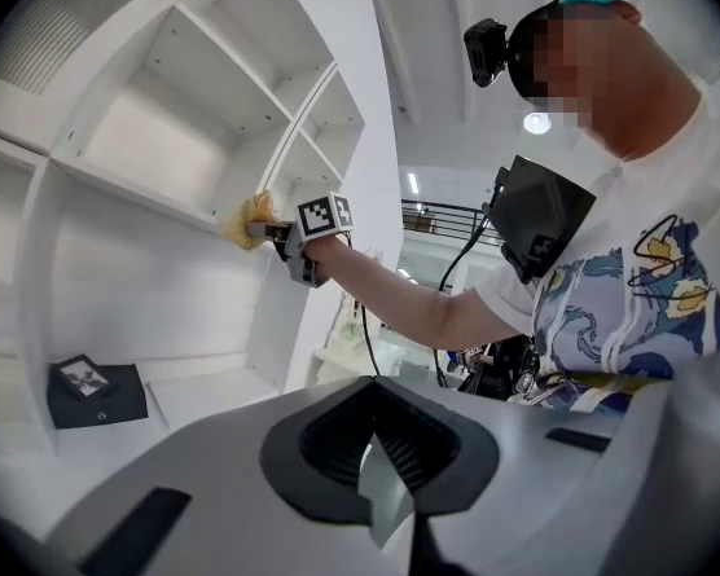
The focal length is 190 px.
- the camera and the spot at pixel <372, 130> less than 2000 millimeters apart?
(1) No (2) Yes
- 2
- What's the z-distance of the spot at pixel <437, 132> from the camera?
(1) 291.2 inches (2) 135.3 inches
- 2
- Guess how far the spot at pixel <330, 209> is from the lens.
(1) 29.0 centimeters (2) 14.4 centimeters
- 1
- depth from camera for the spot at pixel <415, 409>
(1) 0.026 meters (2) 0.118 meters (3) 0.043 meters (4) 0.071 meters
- 4
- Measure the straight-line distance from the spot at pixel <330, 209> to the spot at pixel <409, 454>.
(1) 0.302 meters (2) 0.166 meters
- 1
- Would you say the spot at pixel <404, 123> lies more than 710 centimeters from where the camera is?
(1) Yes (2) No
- 2
